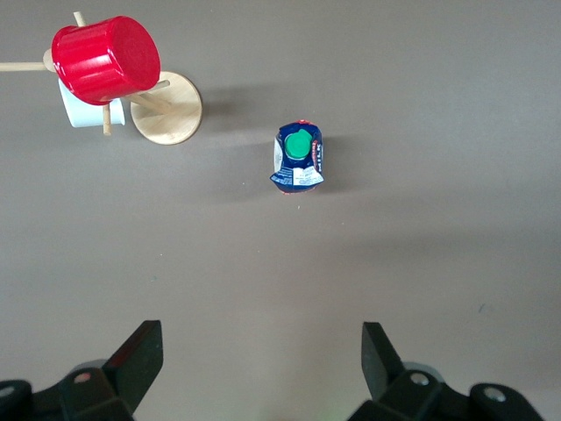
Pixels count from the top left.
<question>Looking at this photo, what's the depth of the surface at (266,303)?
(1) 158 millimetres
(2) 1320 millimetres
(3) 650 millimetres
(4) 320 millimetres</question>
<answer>3</answer>
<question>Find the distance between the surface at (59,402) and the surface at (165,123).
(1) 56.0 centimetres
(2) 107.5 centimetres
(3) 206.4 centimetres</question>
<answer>1</answer>
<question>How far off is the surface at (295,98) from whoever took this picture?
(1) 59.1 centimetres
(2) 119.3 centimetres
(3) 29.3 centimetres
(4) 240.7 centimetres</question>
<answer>1</answer>
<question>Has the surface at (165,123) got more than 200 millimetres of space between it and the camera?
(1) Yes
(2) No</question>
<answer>1</answer>
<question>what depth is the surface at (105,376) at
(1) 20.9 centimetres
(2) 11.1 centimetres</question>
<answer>2</answer>
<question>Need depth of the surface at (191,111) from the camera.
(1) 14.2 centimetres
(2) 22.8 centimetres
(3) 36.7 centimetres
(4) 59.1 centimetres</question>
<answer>4</answer>
